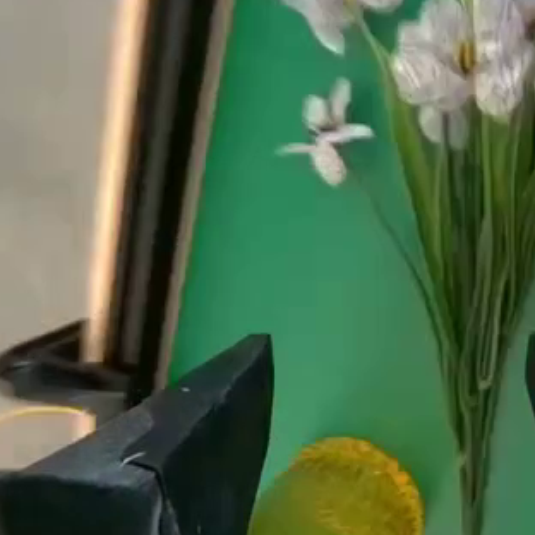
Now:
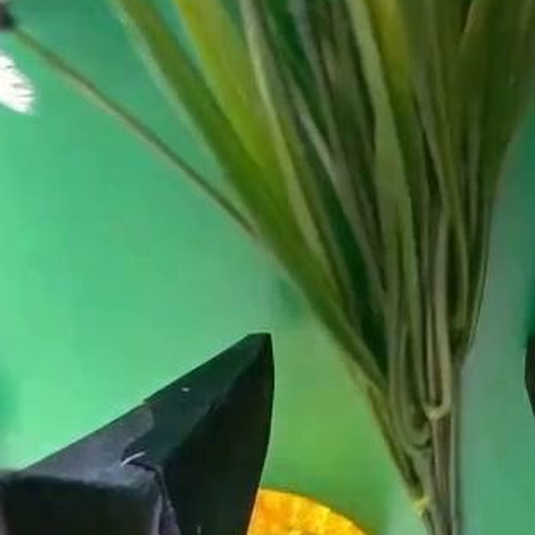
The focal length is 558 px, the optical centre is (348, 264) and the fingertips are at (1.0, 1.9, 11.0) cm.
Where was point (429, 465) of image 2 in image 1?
[472, 426]
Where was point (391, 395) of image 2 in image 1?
[460, 371]
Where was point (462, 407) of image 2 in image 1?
[500, 384]
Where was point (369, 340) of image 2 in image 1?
[456, 338]
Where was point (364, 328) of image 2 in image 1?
[454, 331]
